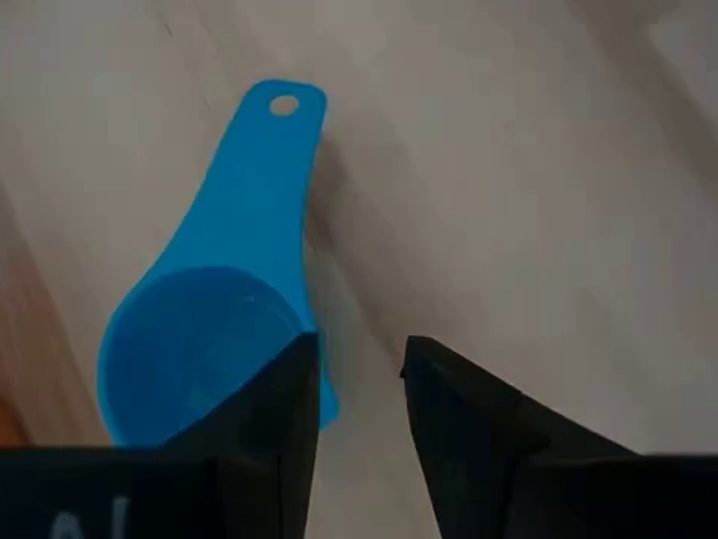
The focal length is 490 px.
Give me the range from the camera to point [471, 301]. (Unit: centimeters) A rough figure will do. 18 cm
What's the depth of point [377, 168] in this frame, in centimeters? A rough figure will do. 19 cm
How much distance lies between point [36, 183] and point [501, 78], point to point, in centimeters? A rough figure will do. 20 cm
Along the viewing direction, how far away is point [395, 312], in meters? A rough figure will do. 0.18 m
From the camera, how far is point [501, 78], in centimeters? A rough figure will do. 19 cm
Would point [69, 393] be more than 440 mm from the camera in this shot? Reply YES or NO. NO
